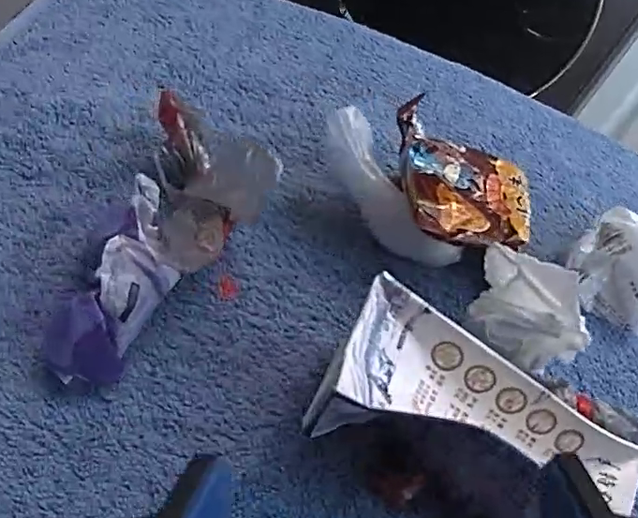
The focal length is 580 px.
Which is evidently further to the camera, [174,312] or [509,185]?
[509,185]

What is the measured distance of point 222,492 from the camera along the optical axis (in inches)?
4.17

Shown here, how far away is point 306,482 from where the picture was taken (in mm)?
189

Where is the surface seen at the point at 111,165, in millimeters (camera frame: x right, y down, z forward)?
(-97, -45, 256)

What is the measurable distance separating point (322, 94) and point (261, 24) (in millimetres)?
85

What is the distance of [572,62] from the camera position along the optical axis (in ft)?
2.57

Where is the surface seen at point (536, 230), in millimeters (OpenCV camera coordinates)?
(133, -19, 338)

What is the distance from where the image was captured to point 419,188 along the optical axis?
25.8 cm

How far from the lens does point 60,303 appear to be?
203 millimetres

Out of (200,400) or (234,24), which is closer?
(200,400)

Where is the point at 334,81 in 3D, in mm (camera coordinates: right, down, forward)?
(9, -117, 368)

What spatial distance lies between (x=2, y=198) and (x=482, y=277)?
236 millimetres

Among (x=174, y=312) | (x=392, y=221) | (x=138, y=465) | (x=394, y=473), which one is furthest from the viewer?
(x=392, y=221)

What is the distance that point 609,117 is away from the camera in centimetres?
90.0

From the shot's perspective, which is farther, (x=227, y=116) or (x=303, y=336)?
(x=227, y=116)

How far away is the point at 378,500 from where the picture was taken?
19.2cm

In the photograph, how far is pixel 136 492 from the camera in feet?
0.55

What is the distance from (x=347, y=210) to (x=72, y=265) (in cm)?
13.5

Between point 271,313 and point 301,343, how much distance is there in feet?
0.06

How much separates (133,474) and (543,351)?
0.525ft

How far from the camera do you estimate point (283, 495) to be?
18.3 centimetres

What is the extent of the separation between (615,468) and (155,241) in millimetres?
191

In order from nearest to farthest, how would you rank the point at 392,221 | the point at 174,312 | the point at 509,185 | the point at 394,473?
the point at 394,473, the point at 174,312, the point at 392,221, the point at 509,185
